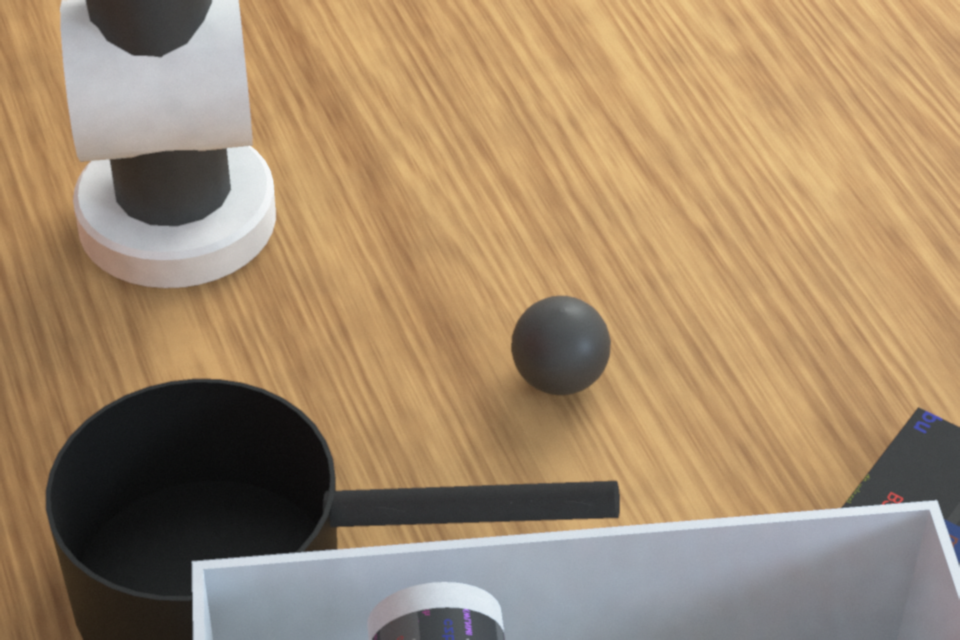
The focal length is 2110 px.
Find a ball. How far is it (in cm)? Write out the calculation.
Position in the image: (560, 345)
Edge pixels: (542, 391), (579, 299)
Apparent span = sqrt((579 - 542)^2 + (391 - 299)^2) = 99 px
True span: about 6.5 cm
Depth = focal length * true span / apparent span = 2110 * 6.5 / 99 = 138.5 cm
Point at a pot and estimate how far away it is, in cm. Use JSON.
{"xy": [230, 500], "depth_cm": 134.8}
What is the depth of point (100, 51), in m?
1.381
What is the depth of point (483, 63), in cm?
166.8
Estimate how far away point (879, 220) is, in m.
1.542
